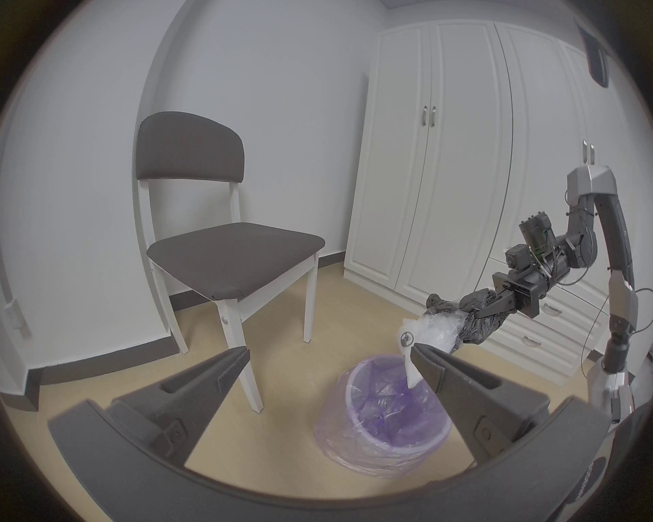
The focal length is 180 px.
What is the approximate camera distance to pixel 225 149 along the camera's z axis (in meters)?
0.484

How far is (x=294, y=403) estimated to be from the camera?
44.1 centimetres

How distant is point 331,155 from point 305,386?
1252 mm

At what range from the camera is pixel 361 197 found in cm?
102.6

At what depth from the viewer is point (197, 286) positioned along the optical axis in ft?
0.757

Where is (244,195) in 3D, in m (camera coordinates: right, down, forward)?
(-0.403, -0.333, 0.788)

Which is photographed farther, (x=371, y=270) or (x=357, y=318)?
(x=371, y=270)

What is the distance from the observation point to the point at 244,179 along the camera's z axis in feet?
2.481

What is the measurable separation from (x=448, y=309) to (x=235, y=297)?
1.057 ft

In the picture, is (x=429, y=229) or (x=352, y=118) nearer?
(x=429, y=229)

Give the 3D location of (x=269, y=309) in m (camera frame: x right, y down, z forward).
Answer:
(-0.287, 0.236, 0.845)

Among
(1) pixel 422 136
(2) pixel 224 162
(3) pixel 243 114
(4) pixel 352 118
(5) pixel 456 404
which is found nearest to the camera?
(5) pixel 456 404

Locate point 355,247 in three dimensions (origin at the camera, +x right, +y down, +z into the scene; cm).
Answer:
(18.9, -10.1, 113.2)

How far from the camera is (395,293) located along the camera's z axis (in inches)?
39.45

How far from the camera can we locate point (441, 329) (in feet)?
0.735

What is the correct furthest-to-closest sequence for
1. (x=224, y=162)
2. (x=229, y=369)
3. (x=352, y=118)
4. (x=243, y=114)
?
(x=352, y=118)
(x=243, y=114)
(x=224, y=162)
(x=229, y=369)

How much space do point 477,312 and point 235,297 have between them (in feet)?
1.187

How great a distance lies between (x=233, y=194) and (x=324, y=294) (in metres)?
0.720

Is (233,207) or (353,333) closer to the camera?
(233,207)

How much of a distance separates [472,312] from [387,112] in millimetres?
1075

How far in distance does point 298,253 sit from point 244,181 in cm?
61.6

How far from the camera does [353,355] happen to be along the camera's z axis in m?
0.648

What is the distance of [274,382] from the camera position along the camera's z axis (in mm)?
495
